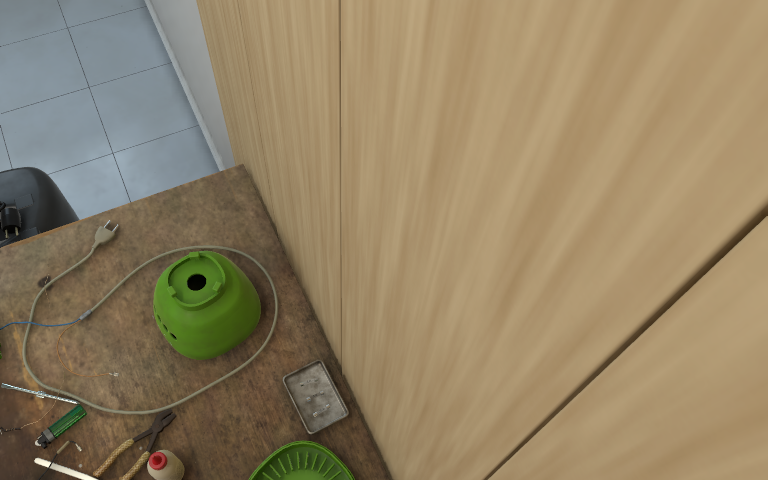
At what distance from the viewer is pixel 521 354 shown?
41.0cm

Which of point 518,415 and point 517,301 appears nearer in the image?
point 517,301

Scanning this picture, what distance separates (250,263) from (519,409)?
2.922ft

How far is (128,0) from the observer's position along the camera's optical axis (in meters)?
2.538

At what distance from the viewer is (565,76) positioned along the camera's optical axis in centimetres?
26.5

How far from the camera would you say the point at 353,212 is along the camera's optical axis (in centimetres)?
67.6

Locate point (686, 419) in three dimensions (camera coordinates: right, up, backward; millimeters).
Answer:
(121, -72, -275)

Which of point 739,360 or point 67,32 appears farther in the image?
point 67,32

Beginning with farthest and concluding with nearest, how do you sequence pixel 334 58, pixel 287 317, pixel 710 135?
pixel 287 317, pixel 334 58, pixel 710 135

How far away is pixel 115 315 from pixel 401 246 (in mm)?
818

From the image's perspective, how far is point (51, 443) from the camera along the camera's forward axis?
43.21 inches

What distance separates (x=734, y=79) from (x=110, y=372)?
114.8 cm

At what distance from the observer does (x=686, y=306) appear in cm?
24.8

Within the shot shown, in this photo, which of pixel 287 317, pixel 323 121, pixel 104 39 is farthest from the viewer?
pixel 104 39

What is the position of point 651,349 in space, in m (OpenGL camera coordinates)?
(0.109, -0.045, -0.280)

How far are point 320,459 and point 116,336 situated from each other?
1.363 ft

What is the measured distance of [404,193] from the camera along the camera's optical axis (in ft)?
1.653

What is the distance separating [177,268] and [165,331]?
11.4 cm

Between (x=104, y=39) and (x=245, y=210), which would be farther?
(x=104, y=39)

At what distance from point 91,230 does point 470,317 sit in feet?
3.344

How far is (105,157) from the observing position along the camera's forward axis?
7.217ft

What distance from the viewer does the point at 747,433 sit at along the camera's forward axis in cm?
24.3

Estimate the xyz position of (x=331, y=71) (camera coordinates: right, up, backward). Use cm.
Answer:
(-4.3, 13.9, -56.4)
